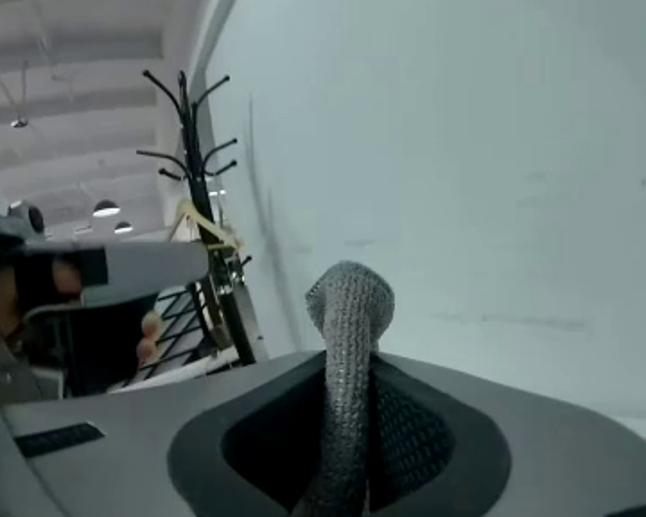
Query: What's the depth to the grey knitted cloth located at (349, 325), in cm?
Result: 10.2 cm
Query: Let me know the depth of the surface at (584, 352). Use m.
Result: 0.271 m
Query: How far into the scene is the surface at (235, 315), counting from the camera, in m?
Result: 0.904 m
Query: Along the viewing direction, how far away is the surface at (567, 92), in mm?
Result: 211 mm
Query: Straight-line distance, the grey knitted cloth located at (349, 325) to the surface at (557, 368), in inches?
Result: 16.0 in
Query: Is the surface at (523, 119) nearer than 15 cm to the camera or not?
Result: no
